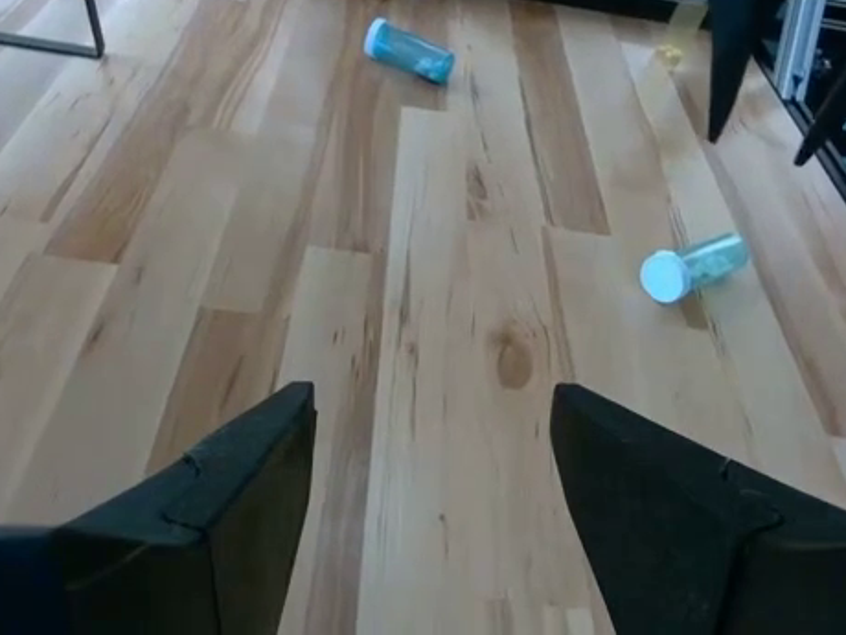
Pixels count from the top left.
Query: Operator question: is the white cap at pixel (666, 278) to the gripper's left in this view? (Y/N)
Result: N.
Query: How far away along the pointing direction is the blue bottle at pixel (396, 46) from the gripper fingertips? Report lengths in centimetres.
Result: That'd be 36.9 centimetres.
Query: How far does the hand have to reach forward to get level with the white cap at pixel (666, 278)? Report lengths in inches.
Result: Approx. 8.2 inches.
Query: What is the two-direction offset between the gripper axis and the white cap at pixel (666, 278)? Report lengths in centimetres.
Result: Shift 13.7 centimetres right and 3.8 centimetres down.
